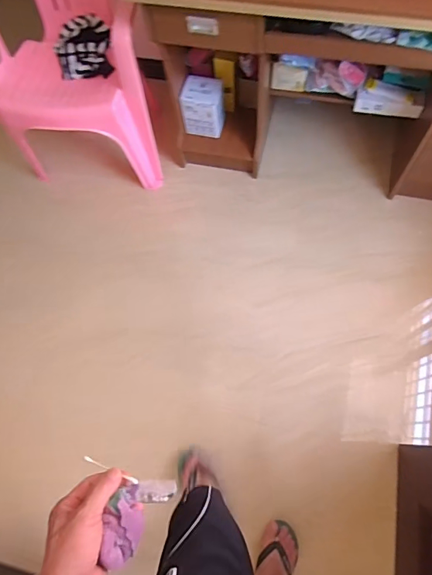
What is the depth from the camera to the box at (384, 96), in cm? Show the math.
Edges: (356, 94), (424, 102)
Physical size across the view ≈ 22.3 cm
Size in pixels = sqrt((424 - 356)^2 + (102 - 94)^2) = 68 px
Focal length ≈ 410 px
Depth = focal length * physical size / size in pixels = 410 * 22.3 / 68 = 134.5 cm
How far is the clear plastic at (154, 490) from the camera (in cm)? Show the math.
Edges: (136, 491), (177, 491)
Physical size across the view ≈ 4.8 cm
Size in pixels = 177 - 136 = 41 px
Depth = focal length * physical size / size in pixels = 410 * 4.8 / 41 = 48.0 cm
